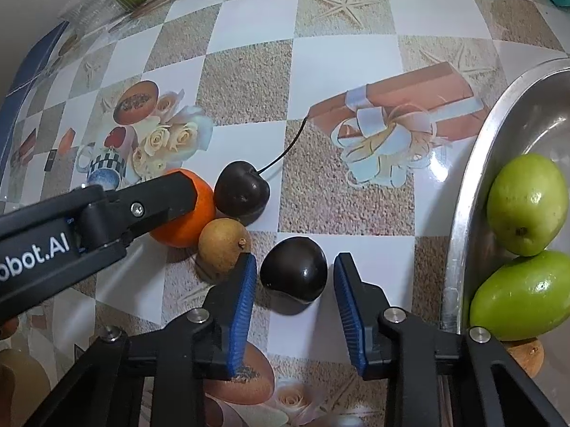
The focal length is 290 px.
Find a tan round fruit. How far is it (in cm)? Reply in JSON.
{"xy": [225, 245], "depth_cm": 12.6}
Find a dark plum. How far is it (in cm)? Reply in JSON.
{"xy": [294, 276], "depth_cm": 11.5}
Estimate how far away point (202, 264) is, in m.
0.150
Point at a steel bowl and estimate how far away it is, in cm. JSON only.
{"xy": [530, 98], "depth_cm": 9.9}
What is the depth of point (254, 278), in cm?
11.5
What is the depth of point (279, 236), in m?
0.143
